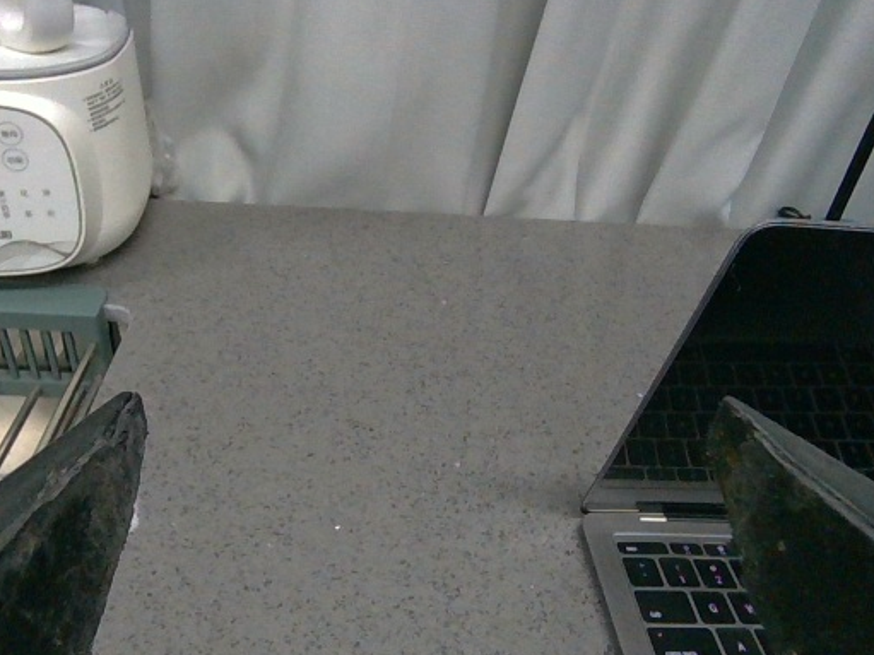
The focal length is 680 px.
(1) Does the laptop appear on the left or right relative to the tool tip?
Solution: Right
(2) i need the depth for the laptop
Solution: Around 36.6 cm
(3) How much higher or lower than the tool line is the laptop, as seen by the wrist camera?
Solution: Down: 23.6 cm
